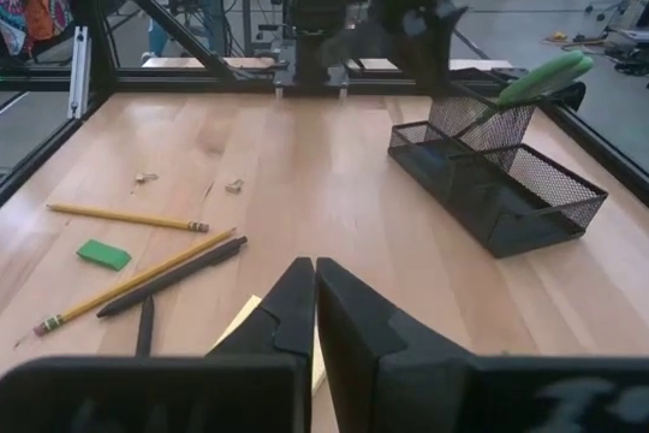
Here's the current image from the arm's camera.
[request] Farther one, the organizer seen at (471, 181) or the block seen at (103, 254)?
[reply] organizer
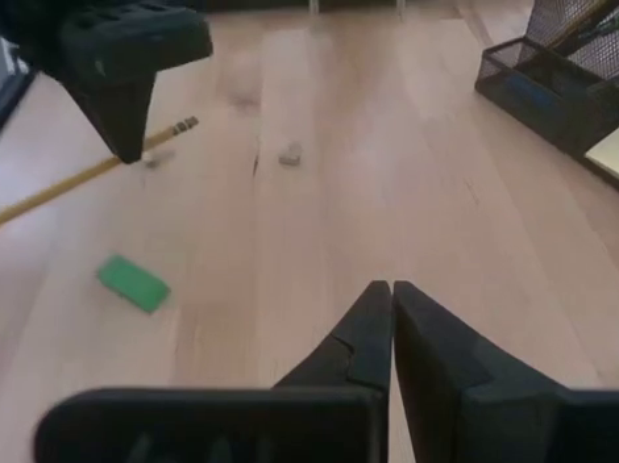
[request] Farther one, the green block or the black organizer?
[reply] black organizer
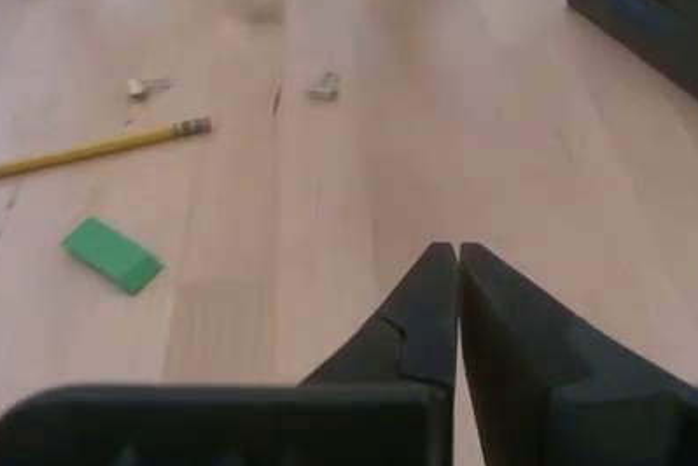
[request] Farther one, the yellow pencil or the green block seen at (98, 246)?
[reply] yellow pencil
